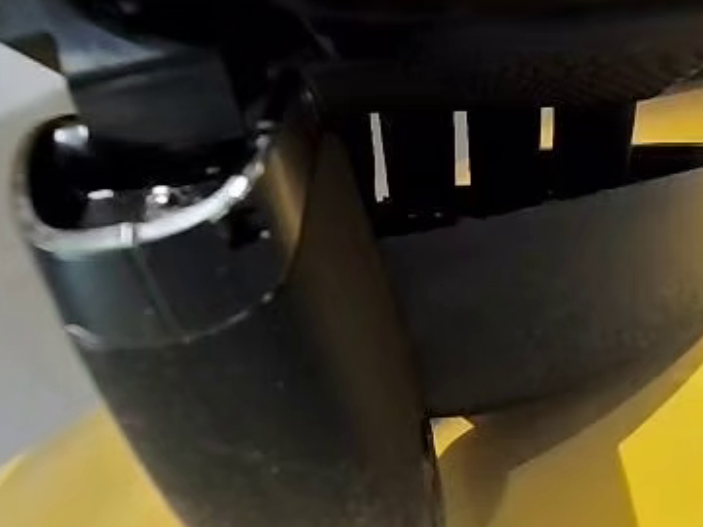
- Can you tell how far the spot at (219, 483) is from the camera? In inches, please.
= 2.8
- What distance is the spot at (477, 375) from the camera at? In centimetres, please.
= 7.9
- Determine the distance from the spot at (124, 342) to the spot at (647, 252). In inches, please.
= 2.7
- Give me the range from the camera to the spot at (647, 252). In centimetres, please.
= 8.0
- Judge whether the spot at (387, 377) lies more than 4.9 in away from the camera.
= no
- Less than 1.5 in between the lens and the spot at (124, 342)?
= no
